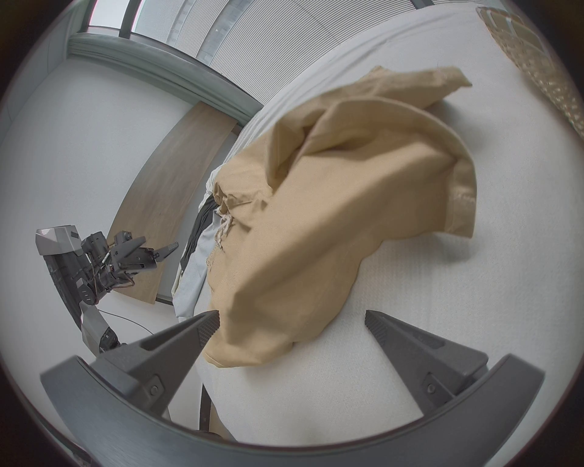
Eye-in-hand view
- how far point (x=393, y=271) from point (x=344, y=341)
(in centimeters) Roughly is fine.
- 6 cm
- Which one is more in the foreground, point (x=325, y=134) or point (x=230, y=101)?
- Point (x=325, y=134)
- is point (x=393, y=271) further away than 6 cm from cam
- Yes
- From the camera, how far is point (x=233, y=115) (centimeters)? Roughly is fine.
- 108 cm
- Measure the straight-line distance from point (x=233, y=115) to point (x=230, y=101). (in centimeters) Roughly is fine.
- 14 cm
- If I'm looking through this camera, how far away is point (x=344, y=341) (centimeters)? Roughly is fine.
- 9 cm
